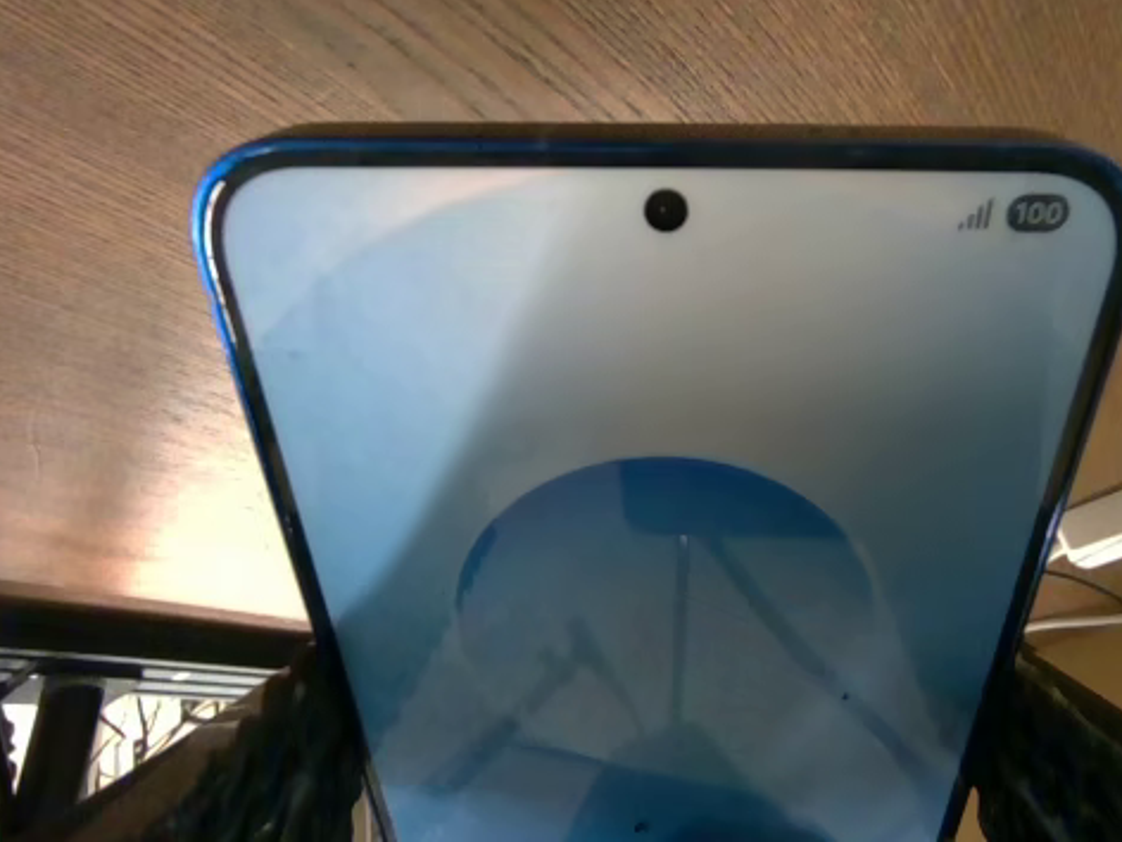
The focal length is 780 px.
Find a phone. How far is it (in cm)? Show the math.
Position in the image: (669, 374)
Endpoints: (269, 484), (1068, 484)
Span in pixels = 1068 - 269 = 799 px
Real span ≈ 7.3 cm
Depth = focal length × real span / span in pixels = 780 × 7.3 / 799 = 7.1 cm
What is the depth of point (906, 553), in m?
0.074
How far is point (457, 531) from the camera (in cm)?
7.4
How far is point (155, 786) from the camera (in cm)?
6.1
